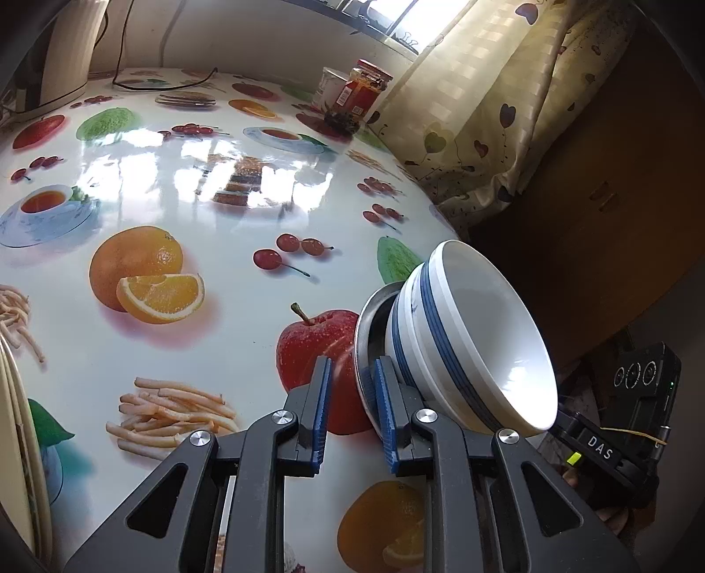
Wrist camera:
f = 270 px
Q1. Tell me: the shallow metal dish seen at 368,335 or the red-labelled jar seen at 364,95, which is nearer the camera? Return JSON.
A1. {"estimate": "shallow metal dish"}

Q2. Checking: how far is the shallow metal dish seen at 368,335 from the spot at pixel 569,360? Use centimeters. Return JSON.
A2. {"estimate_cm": 102.4}

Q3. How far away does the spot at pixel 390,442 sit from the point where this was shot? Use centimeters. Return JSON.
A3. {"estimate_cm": 7.2}

